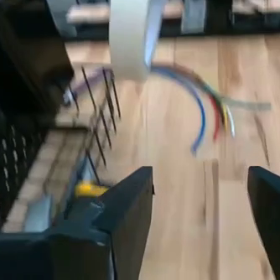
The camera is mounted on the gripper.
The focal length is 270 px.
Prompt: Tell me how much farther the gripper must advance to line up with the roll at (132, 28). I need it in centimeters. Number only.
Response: 5.6

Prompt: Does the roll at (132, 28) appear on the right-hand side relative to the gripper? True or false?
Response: False.

